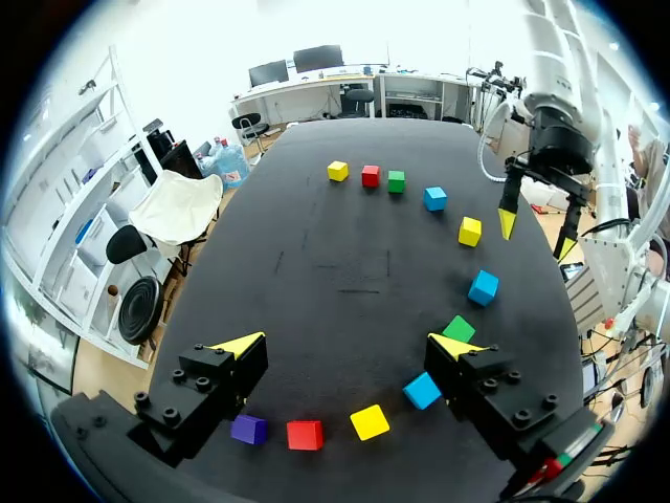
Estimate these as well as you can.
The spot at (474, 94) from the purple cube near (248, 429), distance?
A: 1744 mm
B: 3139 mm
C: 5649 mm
B
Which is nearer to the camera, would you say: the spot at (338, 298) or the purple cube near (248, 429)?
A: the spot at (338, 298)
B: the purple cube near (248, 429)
B
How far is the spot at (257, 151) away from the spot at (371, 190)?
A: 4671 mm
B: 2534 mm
B
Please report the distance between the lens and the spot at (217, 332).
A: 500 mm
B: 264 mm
B
